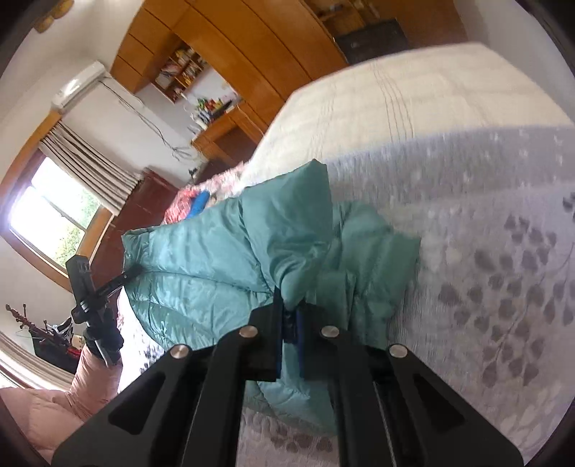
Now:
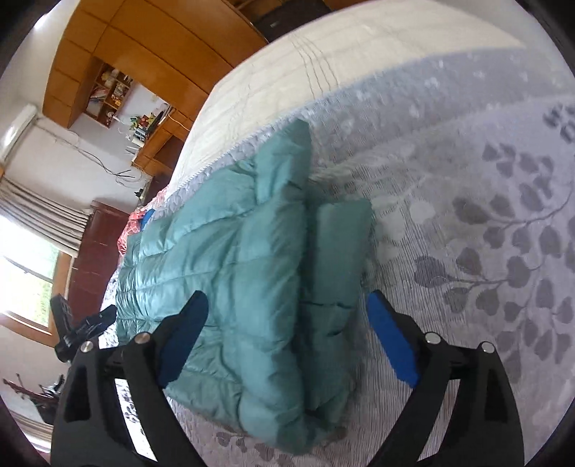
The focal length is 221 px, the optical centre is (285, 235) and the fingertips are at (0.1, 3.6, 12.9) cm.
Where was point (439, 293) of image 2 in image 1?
[452, 311]
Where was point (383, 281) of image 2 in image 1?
[418, 295]
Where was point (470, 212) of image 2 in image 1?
[484, 262]
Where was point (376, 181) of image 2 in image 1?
[428, 225]
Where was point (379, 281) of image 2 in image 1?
[416, 294]
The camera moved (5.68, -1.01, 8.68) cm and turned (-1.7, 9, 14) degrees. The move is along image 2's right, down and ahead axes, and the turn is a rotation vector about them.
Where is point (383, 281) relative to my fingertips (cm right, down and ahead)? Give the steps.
Match in image 1: (418, 295)
Lens distortion: noticeable, but triangulation still works here
Without the rotation = (418, 295) rotated by (1.7, -9, -14) degrees = (383, 257)
Disparity in y = 257 − 281 = -24 px
Pixels from centre = 257 − 235 = 22 px
Depth = (focal length × move down − pixels from centre × move ahead) / disparity = (221 × (-1.01) − 22 × 8.68) / (-24) = (-223.21 − 190.96) / (-24) = -414.17 / (-24) = 17.3 cm
Right of the camera ≈ 8.3 cm
Down from the camera ≈ 3.9 cm
Offset = (right, down, depth) − fingertips = (8.3, 3.9, 17.3) − (0.1, 3.6, 12.9) = (8.2, 0.3, 4.4) cm
Between the fingers? no
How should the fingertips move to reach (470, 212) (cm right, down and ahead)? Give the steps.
Match in image 1: (484, 262)
Lens distortion: too large to triangulate
Depth ≈ 14.5 cm
Right of the camera ≈ 16.5 cm
Down from the camera ≈ -2.1 cm
Offset = (right, down, depth) − fingertips = (16.5, -2.1, 14.5) − (0.1, 3.6, 12.9) = (16.4, -5.7, 1.6) cm
Between the fingers? no
